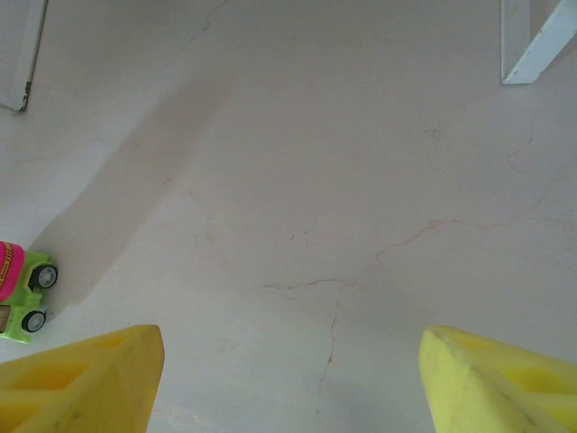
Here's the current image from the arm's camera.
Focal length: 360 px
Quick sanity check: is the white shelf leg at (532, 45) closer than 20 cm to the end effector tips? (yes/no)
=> yes
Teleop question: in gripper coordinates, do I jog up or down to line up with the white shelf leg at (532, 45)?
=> up
